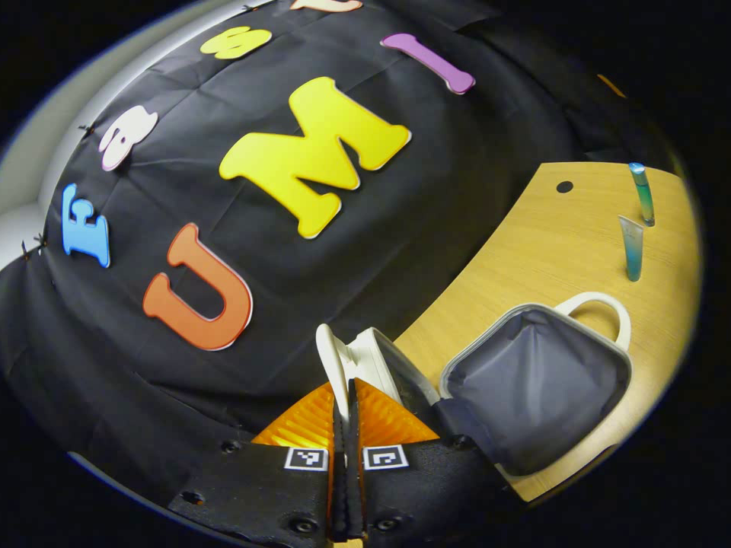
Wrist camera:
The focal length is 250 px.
Question: Quick check: how far is the wooden table near (547, 243) from the spot at (464, 251) (mm)?
Answer: 214

Question: So is the wooden table near (547, 243) further from the camera than 770 mm, would you say? (yes/no)
Answer: no

Question: Depth of the spot at (263, 220) from the viewer (mm)?
Answer: 458

